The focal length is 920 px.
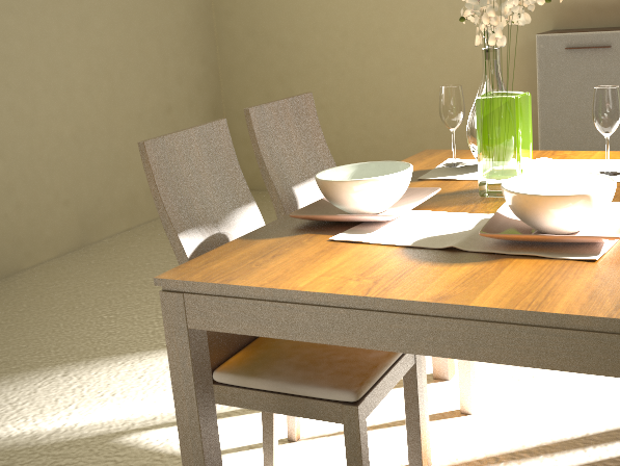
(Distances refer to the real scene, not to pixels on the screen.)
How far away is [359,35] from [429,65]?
507mm

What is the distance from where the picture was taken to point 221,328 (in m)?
1.80

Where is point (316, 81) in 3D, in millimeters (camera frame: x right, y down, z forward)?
(43, -1001, 6098)

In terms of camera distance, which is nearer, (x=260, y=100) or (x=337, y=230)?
(x=337, y=230)

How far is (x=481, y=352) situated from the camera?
5.05ft

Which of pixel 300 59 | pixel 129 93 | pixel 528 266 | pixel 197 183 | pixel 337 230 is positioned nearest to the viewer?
pixel 528 266

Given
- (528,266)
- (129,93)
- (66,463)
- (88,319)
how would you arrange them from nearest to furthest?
(528,266) < (66,463) < (88,319) < (129,93)

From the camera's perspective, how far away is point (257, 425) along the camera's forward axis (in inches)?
116

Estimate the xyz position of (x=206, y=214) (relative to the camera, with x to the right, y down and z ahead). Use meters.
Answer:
(-0.25, -0.04, 2.24)

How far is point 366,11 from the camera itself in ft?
19.0

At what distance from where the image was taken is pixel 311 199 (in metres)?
2.73

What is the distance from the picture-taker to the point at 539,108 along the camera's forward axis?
5.05 m

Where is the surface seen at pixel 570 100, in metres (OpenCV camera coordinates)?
(1.43, -0.73, 4.95)

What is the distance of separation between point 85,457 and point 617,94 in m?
1.88

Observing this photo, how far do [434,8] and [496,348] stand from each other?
4.35 m

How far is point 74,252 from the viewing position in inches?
209

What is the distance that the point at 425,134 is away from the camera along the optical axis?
581 cm

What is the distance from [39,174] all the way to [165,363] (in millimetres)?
1967

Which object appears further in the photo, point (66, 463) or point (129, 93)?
point (129, 93)

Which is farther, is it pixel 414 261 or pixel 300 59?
pixel 300 59

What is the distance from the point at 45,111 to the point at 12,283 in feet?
3.14

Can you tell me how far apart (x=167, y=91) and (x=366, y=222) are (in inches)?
161

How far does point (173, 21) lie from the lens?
236 inches
